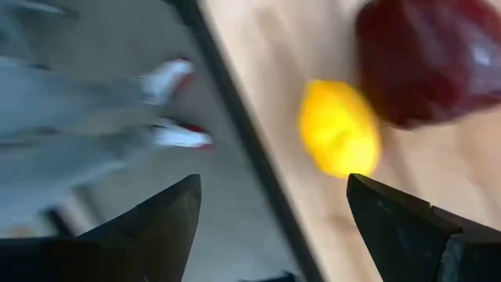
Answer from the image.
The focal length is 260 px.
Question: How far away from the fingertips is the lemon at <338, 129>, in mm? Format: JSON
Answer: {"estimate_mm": 62}

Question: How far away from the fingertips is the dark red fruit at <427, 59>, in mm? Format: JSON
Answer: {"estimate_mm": 91}

